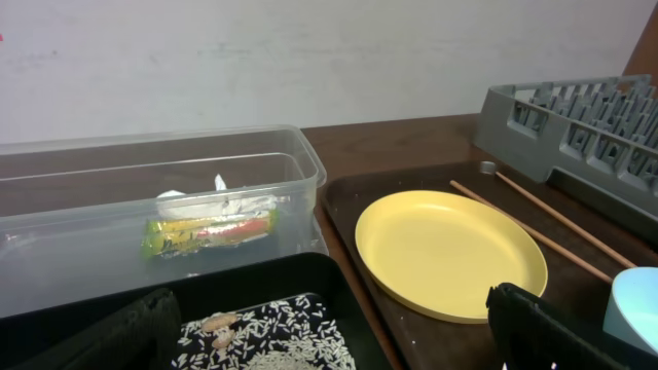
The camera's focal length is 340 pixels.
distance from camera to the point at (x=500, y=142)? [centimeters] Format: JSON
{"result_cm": 54.6}
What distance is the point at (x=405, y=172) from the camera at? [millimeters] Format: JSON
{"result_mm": 477}
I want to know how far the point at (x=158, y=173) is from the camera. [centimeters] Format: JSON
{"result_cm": 35.1}
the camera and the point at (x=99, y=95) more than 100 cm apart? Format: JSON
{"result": false}
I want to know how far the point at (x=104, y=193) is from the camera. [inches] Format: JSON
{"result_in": 13.5}
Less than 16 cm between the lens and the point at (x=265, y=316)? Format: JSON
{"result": false}
